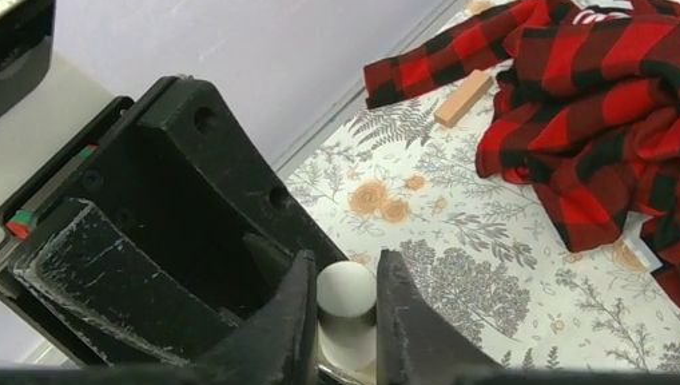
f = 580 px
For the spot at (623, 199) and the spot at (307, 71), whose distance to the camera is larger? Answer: The spot at (307, 71)
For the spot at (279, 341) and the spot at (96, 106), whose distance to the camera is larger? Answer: The spot at (96, 106)
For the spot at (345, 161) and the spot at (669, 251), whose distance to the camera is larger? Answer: The spot at (345, 161)
